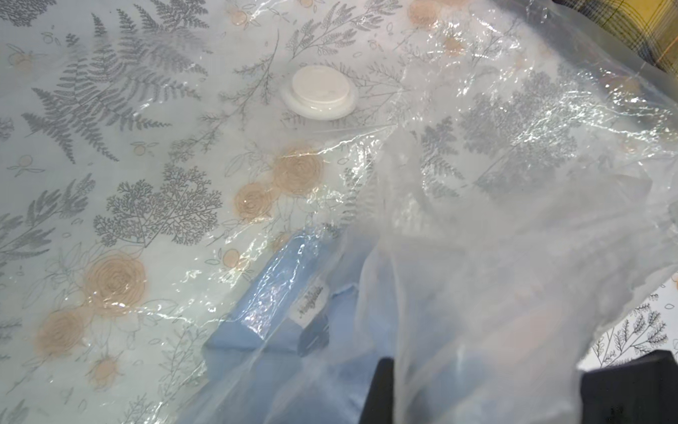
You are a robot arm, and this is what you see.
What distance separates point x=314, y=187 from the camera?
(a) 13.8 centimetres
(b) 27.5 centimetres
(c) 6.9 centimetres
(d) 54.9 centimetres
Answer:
(b)
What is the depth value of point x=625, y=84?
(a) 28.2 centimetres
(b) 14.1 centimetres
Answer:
(a)
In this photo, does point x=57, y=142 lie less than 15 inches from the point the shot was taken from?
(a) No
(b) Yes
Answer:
(b)
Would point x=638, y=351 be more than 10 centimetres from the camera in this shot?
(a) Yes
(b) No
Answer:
(a)
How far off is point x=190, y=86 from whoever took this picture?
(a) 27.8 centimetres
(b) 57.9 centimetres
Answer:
(a)
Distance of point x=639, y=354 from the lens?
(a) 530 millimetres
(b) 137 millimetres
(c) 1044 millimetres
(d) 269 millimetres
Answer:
(d)
